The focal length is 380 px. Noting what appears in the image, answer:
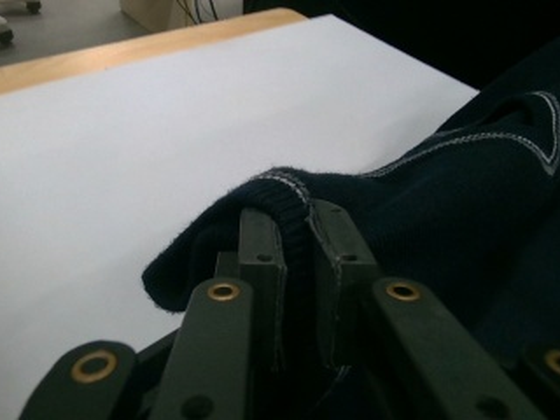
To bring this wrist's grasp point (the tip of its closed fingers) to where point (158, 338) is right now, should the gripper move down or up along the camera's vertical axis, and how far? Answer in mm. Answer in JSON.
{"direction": "down", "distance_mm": 72}

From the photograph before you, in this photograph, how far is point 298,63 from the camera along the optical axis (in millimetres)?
505

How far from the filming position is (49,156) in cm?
31.8

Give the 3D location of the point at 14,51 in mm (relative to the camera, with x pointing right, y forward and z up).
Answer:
(-1130, 1529, 676)

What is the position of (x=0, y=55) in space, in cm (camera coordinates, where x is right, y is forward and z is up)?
(-116.5, 149.3, 64.8)

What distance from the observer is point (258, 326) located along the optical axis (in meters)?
0.080

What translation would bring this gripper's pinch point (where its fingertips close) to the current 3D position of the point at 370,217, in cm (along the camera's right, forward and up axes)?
(2.7, 0.9, 0.5)

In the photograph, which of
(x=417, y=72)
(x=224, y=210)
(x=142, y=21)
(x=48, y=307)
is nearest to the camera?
(x=224, y=210)

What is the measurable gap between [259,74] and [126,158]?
0.216 meters

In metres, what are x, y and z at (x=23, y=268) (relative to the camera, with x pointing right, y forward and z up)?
(-0.174, 0.244, -0.040)

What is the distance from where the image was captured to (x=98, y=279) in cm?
24.9

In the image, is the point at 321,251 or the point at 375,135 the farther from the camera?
the point at 375,135

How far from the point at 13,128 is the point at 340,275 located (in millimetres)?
376

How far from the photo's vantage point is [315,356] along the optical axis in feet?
0.297

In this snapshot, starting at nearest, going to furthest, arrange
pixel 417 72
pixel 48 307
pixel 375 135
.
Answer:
pixel 48 307 → pixel 375 135 → pixel 417 72

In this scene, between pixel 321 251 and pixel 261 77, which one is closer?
pixel 321 251

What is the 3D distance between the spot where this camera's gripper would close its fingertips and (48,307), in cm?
19.6

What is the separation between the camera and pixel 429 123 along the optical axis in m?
0.454

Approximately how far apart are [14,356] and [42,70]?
37.0cm

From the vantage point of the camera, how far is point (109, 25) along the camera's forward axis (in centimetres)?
181.7

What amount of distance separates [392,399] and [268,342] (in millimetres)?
27

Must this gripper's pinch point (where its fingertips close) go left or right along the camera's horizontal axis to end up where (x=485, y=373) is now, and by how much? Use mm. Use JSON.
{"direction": "right", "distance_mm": 27}

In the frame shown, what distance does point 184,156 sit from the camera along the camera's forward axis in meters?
0.345

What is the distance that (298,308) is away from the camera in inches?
3.55

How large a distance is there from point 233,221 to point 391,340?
0.195ft

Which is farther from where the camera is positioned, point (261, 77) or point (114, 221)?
point (261, 77)

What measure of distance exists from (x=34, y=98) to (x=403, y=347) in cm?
43.3
